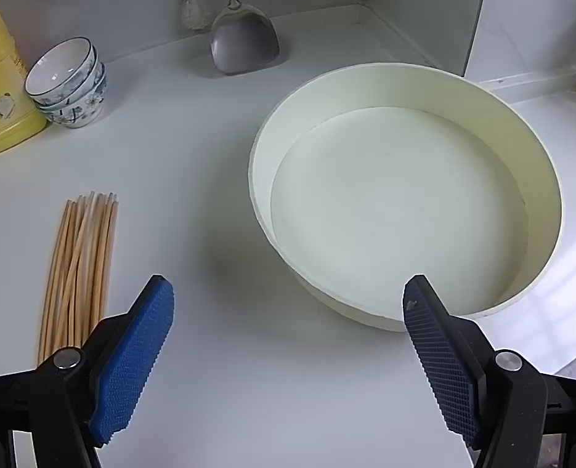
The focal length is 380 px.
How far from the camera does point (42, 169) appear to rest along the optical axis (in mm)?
449

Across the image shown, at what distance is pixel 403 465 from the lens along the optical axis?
0.842 feet

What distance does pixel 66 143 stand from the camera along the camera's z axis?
18.58 inches

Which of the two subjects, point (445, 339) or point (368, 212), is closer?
point (445, 339)

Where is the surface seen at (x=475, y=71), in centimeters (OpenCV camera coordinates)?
(23.5, -19.6, 39.9)

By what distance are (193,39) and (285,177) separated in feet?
1.046

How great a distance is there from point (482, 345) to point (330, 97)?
1.179ft

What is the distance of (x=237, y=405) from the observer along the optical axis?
0.293 metres

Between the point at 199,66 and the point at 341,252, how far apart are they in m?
0.387

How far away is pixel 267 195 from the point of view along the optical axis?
1.138 feet

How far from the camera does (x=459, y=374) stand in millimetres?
76

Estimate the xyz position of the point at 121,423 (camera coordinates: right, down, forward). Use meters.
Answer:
(-0.039, 0.046, 0.076)

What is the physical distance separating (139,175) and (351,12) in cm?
43.7

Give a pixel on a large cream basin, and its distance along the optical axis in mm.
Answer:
[541, 174], 311 mm

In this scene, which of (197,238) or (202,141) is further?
(202,141)

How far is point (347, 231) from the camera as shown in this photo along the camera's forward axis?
1.123ft

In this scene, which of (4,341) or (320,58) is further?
(320,58)

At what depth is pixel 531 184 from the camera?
330 mm
